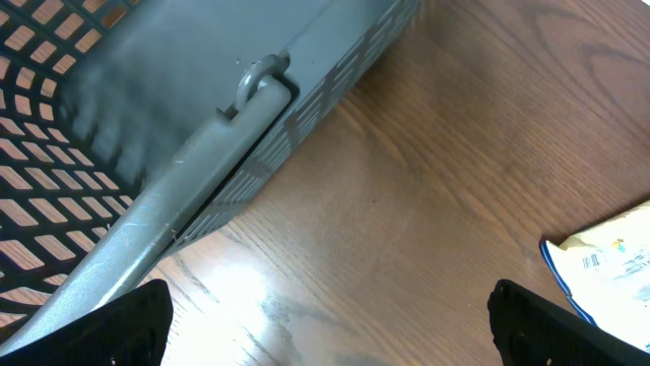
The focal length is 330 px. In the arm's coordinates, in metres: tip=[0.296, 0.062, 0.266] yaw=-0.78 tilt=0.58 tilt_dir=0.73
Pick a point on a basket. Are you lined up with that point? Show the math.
Basket: pixel (118, 113)
Where the gripper would land: (315, 244)
Error right in the image ~ -0.216 m
Error up in the image ~ 0.137 m
Image right, in the arm's axes = (cos(yaw), sin(yaw)) = (cos(-0.78), sin(-0.78)) = (0.711, -0.703)
Image up, in the arm's axes = (-sin(yaw), cos(yaw)) = (0.703, 0.711)
Move = error right * image right + error up * image up = -0.216 * (0.711, -0.703) + 0.137 * (0.703, 0.711) = (-0.057, 0.249) m
Goal = tip + move = (0.296, 0.062) + (-0.057, 0.249) = (0.239, 0.311) m
Distance to move = sqrt((-0.057)**2 + 0.249**2) = 0.255 m
Lined up (within 0.02 m)? 0.255 >= 0.02, so no
